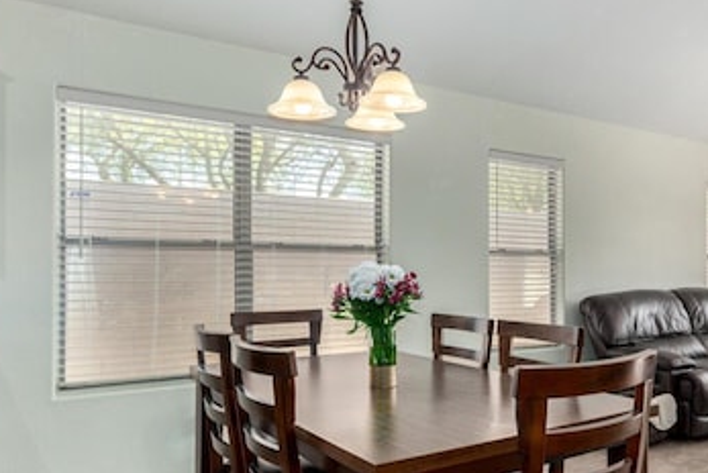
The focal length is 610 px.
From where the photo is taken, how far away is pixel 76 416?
3.39 meters

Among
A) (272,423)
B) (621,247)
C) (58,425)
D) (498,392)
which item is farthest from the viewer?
(621,247)

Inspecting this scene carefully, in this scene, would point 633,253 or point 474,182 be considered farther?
point 633,253

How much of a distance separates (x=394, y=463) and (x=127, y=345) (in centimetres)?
258

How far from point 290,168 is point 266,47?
2.37ft

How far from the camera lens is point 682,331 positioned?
494 centimetres

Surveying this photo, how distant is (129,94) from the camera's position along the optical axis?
3560mm

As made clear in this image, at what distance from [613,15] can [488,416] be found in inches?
114

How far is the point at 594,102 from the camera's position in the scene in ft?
15.7

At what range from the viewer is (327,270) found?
4.07m

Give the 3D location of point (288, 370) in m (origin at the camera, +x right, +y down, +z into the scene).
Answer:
(-0.15, 0.33, 1.56)

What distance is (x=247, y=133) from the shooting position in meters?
3.88

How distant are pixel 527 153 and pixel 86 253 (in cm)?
312

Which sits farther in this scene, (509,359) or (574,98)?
(574,98)

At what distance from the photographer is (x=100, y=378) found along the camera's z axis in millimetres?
3508

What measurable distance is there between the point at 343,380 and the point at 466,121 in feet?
8.75

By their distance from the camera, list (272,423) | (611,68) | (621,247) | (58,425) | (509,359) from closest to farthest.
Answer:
(272,423) < (509,359) < (58,425) < (611,68) < (621,247)

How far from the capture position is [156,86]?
362cm

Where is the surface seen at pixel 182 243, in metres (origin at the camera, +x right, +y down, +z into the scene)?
(-0.94, 0.05, 3.69)

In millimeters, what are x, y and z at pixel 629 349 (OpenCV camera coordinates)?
(2190, 900, 4543)

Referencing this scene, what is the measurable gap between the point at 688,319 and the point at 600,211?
125 cm

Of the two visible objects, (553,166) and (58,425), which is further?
(553,166)

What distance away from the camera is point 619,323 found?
181 inches
